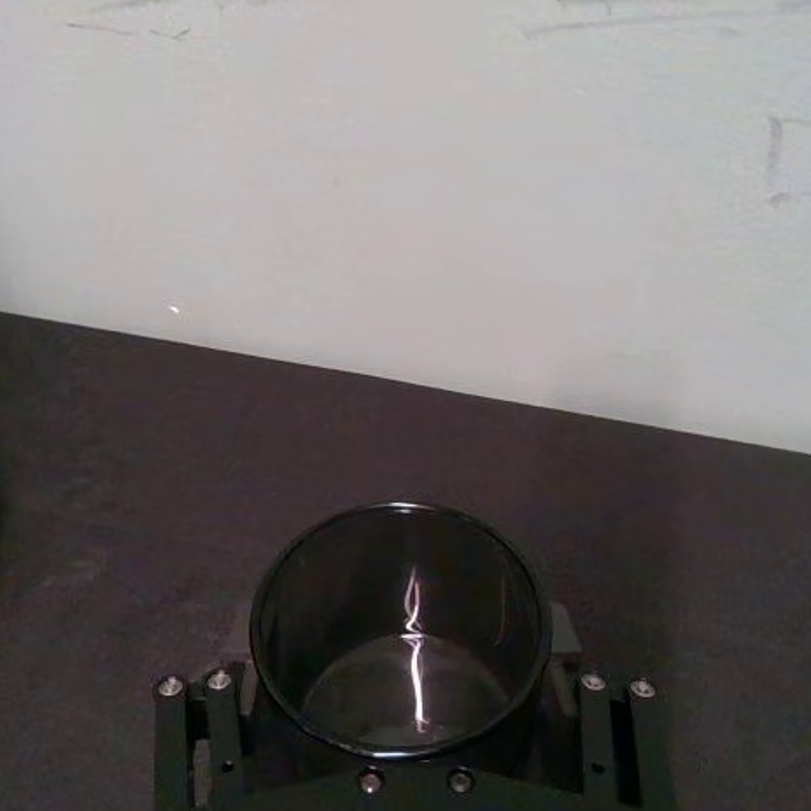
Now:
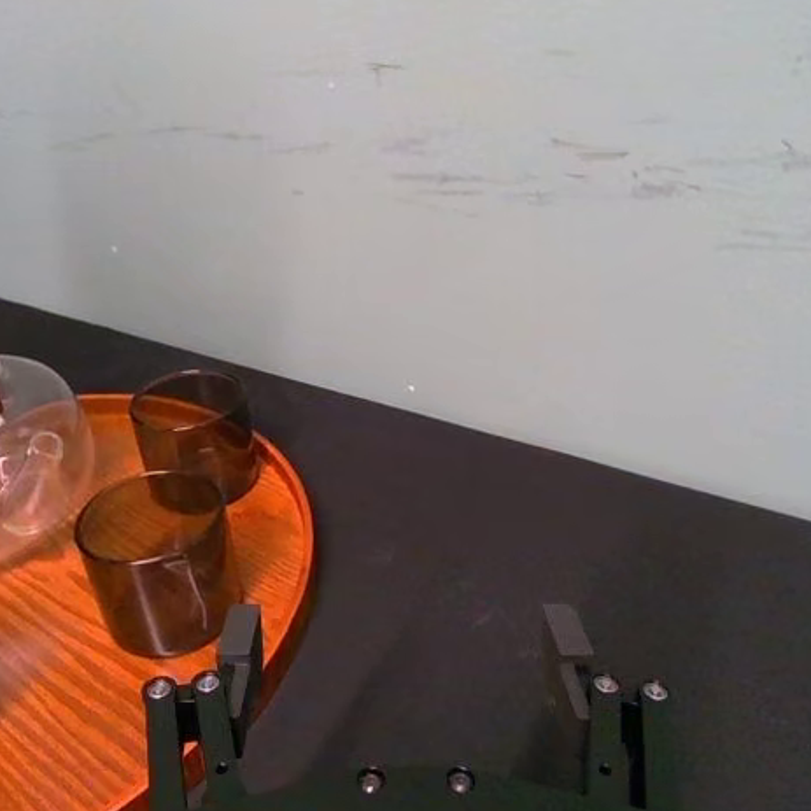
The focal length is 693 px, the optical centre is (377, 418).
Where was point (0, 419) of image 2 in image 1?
out of view
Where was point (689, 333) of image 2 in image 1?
[506, 182]
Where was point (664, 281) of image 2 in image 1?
[460, 103]
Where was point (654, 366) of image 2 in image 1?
[467, 239]
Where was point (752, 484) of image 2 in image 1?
[618, 391]
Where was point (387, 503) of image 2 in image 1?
[110, 484]
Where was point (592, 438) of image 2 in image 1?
[408, 351]
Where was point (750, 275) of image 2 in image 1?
[579, 76]
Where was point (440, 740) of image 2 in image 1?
out of view
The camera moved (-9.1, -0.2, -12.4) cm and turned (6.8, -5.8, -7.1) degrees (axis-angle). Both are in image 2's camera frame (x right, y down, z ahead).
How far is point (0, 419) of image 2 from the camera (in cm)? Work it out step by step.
Match in image 1: out of view, so can't triangulate
Depth by eye ~ 34.2 cm
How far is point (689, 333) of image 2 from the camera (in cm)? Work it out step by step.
Match in image 1: (506, 182)
Lens distortion: small
Without the rotation = (506, 182) rotated by (-6.8, 5.8, 7.1) degrees = (598, 287)
Parallax in x = 598 - 689 = -91 px
Pixels from centre = 598 - 377 = 221 px
Depth = (focal length * move right - pixels from centre * move ahead) / parallax = (693 * (-9.1) - 221 * (-12.4)) / (-91) = (-6306.3 - (-2740.4)) / (-91) = -3565.9 / (-91) = 39.2 cm
